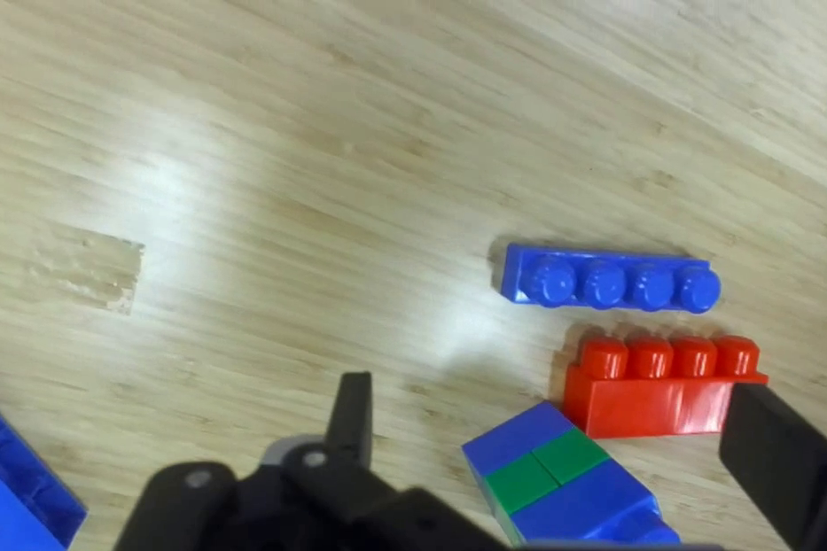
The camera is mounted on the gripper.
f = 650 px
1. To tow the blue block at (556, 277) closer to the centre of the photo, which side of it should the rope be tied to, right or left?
left
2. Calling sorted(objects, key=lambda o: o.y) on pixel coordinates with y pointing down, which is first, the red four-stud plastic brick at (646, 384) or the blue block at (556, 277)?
the blue block
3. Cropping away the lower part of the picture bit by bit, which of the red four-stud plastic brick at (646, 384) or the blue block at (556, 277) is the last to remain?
the blue block
